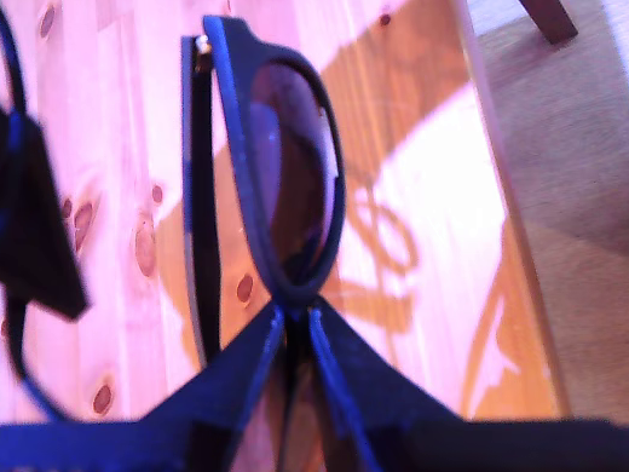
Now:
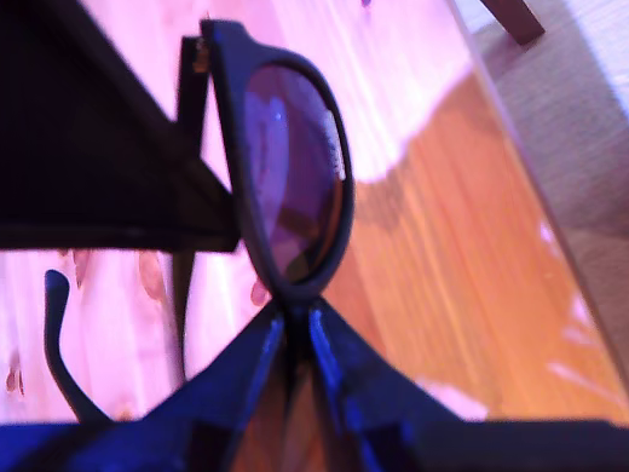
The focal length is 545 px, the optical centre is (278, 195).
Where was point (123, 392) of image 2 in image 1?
[109, 358]
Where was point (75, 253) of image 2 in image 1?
[76, 217]
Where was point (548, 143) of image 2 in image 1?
[562, 148]
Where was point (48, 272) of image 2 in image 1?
hidden
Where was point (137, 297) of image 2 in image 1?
[130, 271]
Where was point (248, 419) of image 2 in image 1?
on the gripper
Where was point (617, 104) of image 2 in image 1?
out of view
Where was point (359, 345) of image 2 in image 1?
on the gripper
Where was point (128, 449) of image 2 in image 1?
on the gripper
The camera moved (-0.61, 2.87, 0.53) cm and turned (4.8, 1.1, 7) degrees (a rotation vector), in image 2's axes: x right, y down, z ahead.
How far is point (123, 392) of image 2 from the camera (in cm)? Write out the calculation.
In image 1: (109, 358)
Lens distortion: small
Corrected for the turn = (109, 358) rotated by (-4.8, -1.1, -7) degrees = (117, 431)
Parallax in y = 431 - 392 = 39 px
Pixels from centre = 431 - 195 = 236 px
Depth = (focal length * move down - pixels from centre * move ahead) / parallax = (545 * 2.87 - 236 * 0.53) / 39 = (1564.15 - 125.08) / 39 = 1439.07 / 39 = 36.9 cm
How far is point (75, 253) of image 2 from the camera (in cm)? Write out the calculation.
In image 1: (76, 217)
Lens distortion: small
Corrected for the turn = (76, 217) rotated by (-4.8, -1.1, -7) degrees = (69, 289)
Parallax in y = 289 - 253 = 36 px
Pixels from centre = 289 - 195 = 94 px
Depth = (focal length * move down - pixels from centre * move ahead) / parallax = (545 * 2.87 - 94 * 0.53) / 36 = (1564.15 - 49.82) / 36 = 1514.33 / 36 = 42.1 cm
